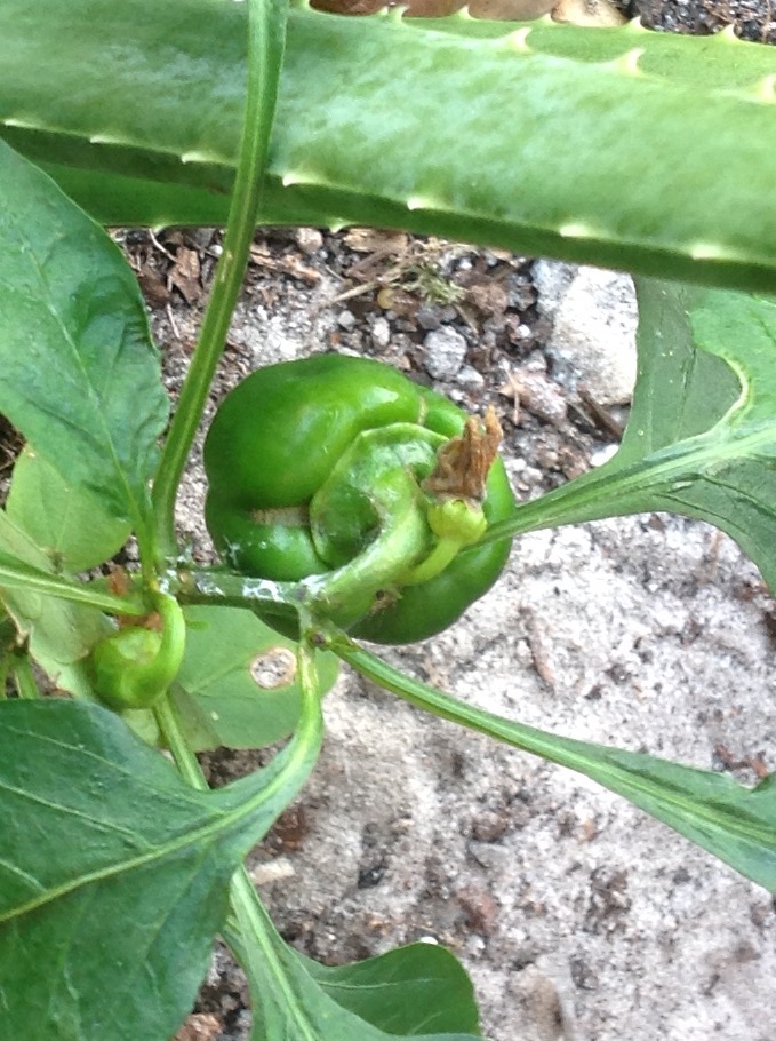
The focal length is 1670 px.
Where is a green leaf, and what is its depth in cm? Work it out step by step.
Pixel: (404, 990)
Edges: (303, 967), (474, 1001)
Size in the image = √((474 − 303)² + (1001 − 967)²) = 174 px
True size ≈ 4.0 cm
Distance from the camera = focal length × true size ÷ size in the image = 1670 × 4.0 ÷ 174 = 38.4 cm
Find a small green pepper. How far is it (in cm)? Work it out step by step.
Pixel: (353, 494)
Edges: (225, 398), (484, 590)
Size in the image = √((484 − 225)² + (590 − 398)²) = 322 px
True size ≈ 6.9 cm
Distance from the camera = focal length × true size ÷ size in the image = 1670 × 6.9 ÷ 322 = 35.8 cm
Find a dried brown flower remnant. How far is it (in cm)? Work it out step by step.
Pixel: (466, 460)
Edges: (441, 498), (495, 411)
Size in the image = √((495 − 441)² + (498 − 411)²) = 102 px
True size ≈ 2.0 cm
Distance from the camera = focal length × true size ÷ size in the image = 1670 × 2.0 ÷ 102 = 32.7 cm
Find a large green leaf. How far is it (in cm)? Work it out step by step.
Pixel: (240, 681)
Edges: (202, 608), (271, 744)
Size in the image = √((271 − 202)² + (744 − 608)²) = 153 px
True size ≈ 4.1 cm
Distance from the camera = focal length × true size ÷ size in the image = 1670 × 4.1 ÷ 153 = 44.8 cm
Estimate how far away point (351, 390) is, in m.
0.360
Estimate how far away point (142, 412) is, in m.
0.333
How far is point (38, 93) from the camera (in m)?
0.318
